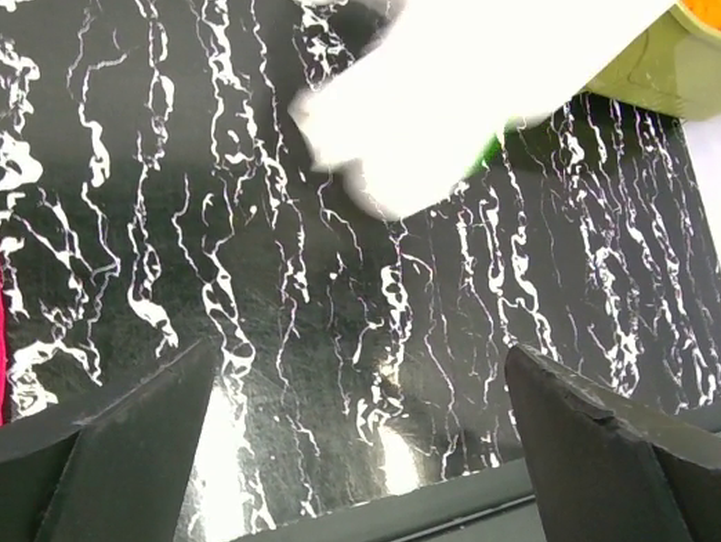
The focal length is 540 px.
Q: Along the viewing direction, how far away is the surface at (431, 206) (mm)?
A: 556 mm
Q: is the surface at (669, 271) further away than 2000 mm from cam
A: no
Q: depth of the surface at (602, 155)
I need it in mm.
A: 712 mm
